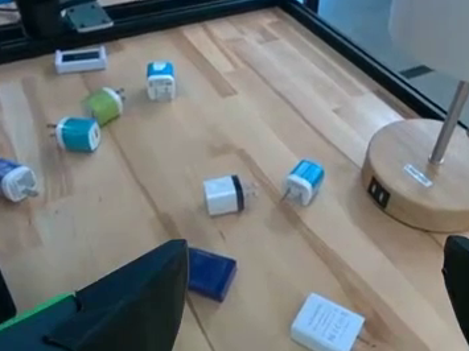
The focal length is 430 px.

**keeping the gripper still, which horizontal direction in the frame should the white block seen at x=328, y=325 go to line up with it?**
left

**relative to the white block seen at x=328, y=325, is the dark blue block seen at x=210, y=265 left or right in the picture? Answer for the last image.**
left

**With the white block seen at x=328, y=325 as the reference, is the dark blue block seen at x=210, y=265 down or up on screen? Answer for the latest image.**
up

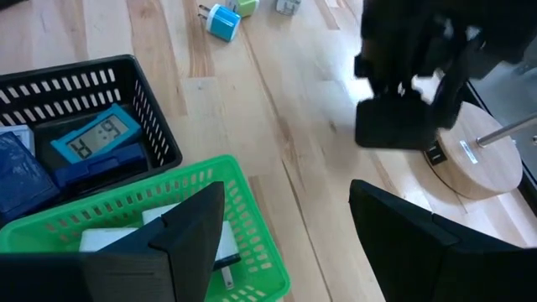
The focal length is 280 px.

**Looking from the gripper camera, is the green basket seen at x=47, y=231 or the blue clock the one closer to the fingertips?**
the green basket

